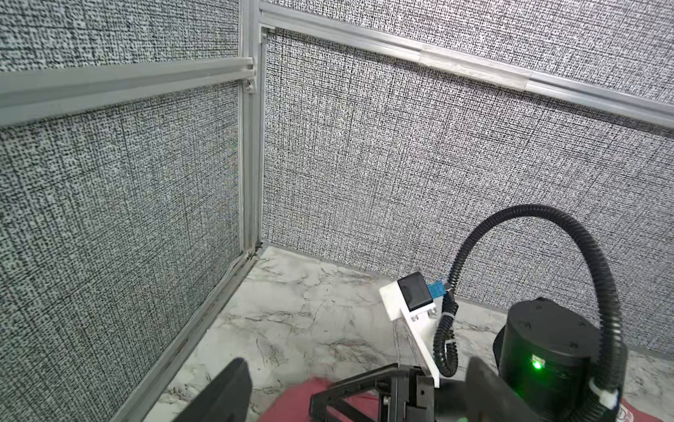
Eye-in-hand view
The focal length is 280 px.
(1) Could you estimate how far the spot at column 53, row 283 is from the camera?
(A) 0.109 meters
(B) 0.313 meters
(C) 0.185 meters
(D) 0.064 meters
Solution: B
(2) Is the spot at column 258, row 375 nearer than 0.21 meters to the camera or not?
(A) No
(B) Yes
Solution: A
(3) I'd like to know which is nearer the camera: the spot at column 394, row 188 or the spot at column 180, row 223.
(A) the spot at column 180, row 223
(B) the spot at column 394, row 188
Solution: A
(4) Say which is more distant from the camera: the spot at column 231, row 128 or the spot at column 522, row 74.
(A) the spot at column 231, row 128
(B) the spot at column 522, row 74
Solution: A
